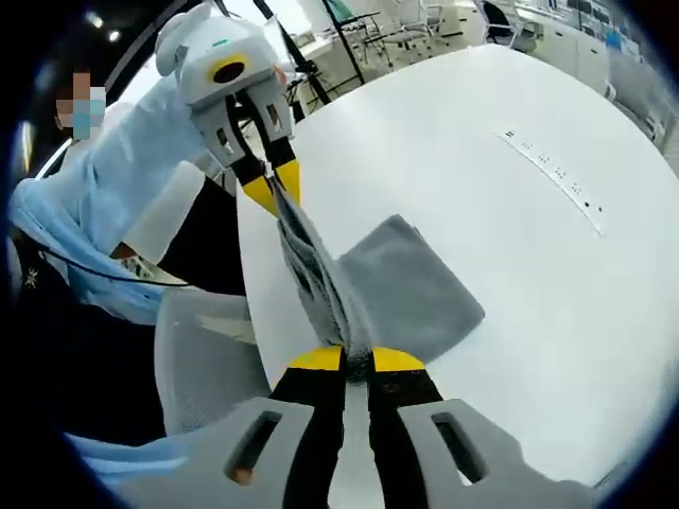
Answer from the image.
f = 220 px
Work out how far the spot at (385, 382) is from the camera's viewpoint. I need it in cm. Leave out the unit.
7.3
What is the distance between the camera and the spot at (299, 363)? I need it in cm. Leave out the unit.
8.6
Depth of the spot at (178, 332) from the viewer? I need it in cm. Leave out the unit.
27.0
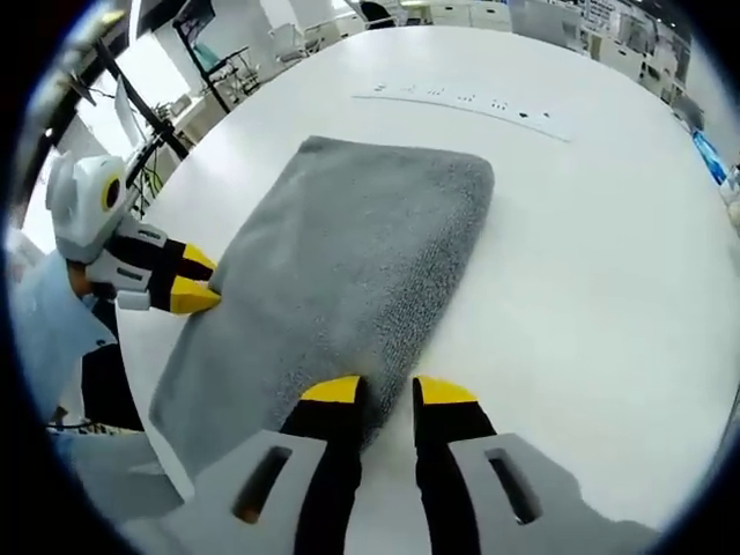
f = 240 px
Work out how far the spot at (437, 206) is from the camera's viewpoint. I need it in cm. Leave out the unit.
14.5
What is the distance between the camera and the spot at (276, 146)? I need it in cm. Leave out the unit.
27.5
Depth of the spot at (309, 80) from the viewer? I need it in cm. Leave out the unit.
38.7
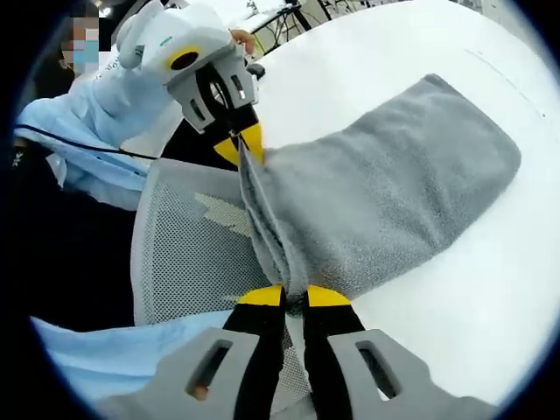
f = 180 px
Work out how far the spot at (318, 282) is from the camera's viewpoint. I need it in cm. Leave out the unit.
12.9
What is the distance between the camera and the spot at (179, 278)? I need it in cm. Leave out the unit.
19.6
Depth of the spot at (218, 255) from the viewer? I need it in cm. Leave out the unit.
24.2
